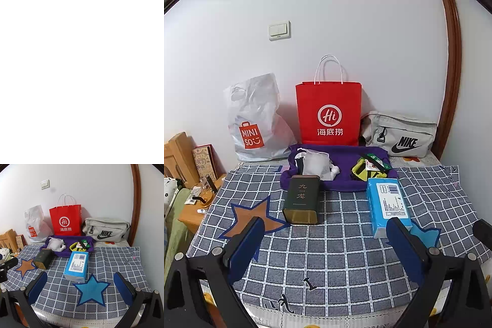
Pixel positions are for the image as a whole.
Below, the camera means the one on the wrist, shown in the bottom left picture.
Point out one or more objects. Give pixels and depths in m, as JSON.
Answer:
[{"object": "blue tissue pack", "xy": [77, 264], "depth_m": 0.347}, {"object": "white Miniso bag", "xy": [33, 224], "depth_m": 0.507}, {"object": "white pouch", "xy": [54, 244], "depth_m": 0.511}, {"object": "checked cloth", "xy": [110, 264], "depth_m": 0.400}, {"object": "dark green tin", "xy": [43, 258], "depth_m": 0.379}, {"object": "grey Nike bag", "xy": [105, 230], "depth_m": 0.552}]

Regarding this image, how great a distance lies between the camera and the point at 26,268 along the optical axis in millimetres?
392

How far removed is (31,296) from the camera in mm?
57

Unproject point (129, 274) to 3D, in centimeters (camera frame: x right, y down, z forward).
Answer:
(25.0, 14.8, 33.3)

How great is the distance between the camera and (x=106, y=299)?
0.249m

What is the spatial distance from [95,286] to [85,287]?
1.83 inches

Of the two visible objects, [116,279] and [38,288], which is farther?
[116,279]

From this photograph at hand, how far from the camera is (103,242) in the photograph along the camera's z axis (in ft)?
1.953

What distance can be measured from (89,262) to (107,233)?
0.276m

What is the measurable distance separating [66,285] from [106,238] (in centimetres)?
43.4

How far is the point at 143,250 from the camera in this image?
483 millimetres

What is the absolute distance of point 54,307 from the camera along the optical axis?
22.6 cm

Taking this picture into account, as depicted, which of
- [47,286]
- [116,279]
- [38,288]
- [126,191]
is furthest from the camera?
[126,191]

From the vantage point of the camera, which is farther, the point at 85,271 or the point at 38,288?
the point at 85,271

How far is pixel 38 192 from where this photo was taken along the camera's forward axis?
522 mm

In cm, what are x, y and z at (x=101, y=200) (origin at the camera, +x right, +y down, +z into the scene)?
(16.6, -37.9, 55.9)

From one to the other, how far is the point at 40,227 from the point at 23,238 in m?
0.551

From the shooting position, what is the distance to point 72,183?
0.488 metres
